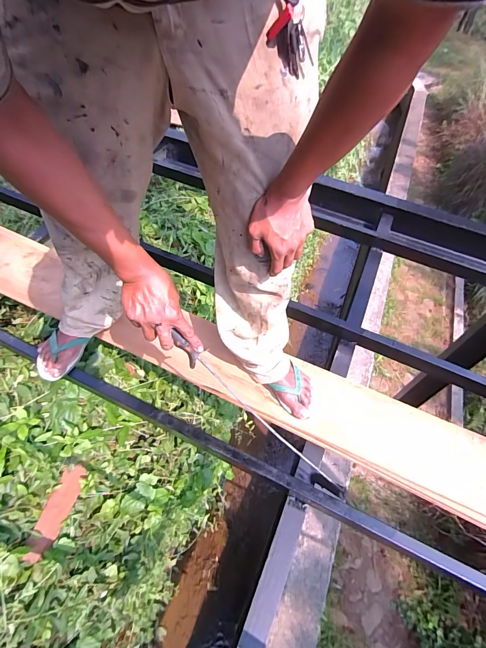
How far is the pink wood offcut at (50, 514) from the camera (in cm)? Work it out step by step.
Edges: (80, 464), (28, 564)
True span ≈ 35.6 cm
Span in pixels = √((80 - 28)² + (564 - 464)²) = 113 px
Focal length ≈ 320 px
Depth = focal length · true span / span in pixels = 320 · 35.6 / 113 = 100.8 cm
